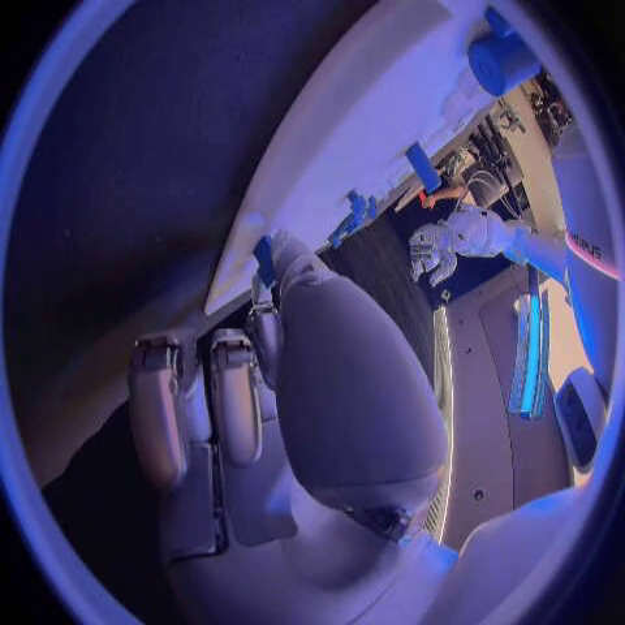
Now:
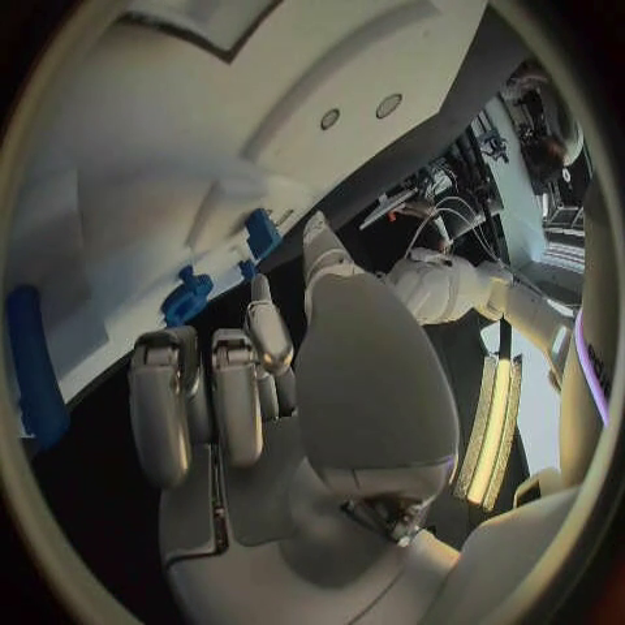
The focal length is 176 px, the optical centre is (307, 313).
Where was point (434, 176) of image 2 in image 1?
[459, 153]
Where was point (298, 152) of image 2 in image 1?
[429, 150]
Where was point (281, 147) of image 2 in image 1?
[429, 148]
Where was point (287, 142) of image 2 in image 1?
[431, 146]
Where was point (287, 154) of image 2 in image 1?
[428, 150]
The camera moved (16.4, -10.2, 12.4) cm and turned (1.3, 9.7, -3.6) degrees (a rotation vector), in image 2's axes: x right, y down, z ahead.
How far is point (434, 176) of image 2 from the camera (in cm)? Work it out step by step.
Match in image 1: (459, 153)
Lens distortion: too large to triangulate
Depth ~ 83.2 cm
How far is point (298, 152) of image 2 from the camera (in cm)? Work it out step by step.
Match in image 1: (429, 150)
Lens distortion: too large to triangulate
Depth ~ 8.8 cm
